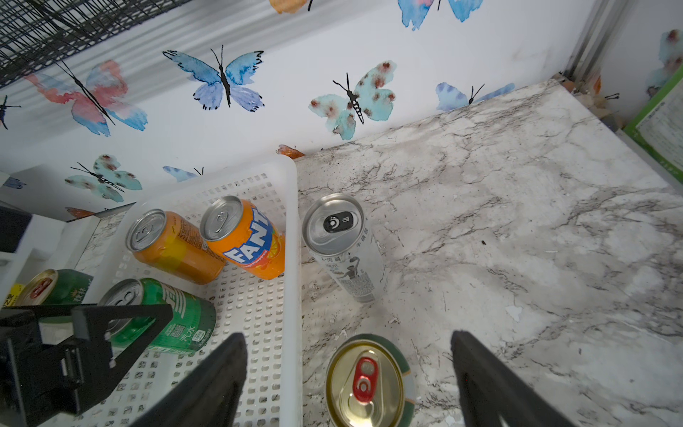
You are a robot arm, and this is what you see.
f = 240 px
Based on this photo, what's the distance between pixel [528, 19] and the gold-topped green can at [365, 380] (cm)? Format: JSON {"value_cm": 48.0}
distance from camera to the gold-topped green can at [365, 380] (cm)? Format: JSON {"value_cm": 16.0}
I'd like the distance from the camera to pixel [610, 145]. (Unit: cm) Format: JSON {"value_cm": 31.6}
